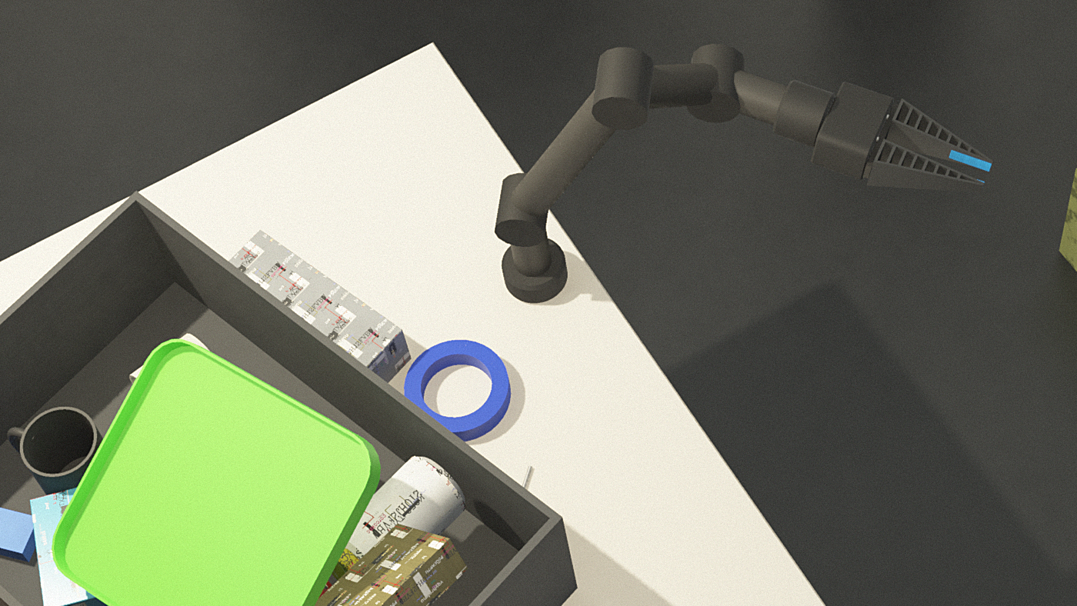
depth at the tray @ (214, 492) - 6.7ft
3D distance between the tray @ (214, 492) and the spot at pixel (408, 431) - 0.7ft
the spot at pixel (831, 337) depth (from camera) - 10.8ft
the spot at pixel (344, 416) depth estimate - 7.5ft
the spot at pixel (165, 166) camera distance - 11.7ft
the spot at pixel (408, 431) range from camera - 7.1ft
